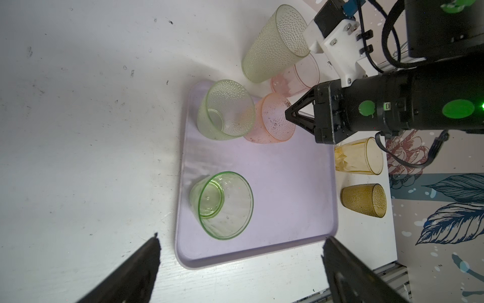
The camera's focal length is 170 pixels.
1. Does the pale lavender plastic tray at (288, 171) lie within 7 inches of the gripper's fingertips in a direct line?
[A] Yes
[B] No
B
2. Quick one: left or right to back the gripper off from the low pink translucent tumbler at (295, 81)?
[A] left
[B] right
A
3. Relative to the photo, should the pale lavender plastic tray at (288, 171) be pushed down or up so it arrives at the low pink translucent tumbler?
[A] down
[B] up
B
4. Would the gripper's fingertips pass the low pink translucent tumbler on a forward move of 24 inches?
[A] No
[B] Yes
B
